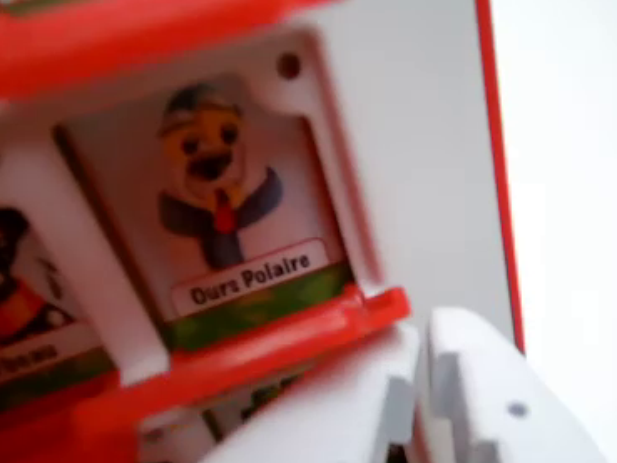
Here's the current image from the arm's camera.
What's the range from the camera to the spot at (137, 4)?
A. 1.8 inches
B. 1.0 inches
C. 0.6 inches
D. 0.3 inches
A
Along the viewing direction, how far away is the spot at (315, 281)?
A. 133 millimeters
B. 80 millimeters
B
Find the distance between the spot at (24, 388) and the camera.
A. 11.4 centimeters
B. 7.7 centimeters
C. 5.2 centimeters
B
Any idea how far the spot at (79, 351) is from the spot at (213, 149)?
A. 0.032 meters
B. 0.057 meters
A
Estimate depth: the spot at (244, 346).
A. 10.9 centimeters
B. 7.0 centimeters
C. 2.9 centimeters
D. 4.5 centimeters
B
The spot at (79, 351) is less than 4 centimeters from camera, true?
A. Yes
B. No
B
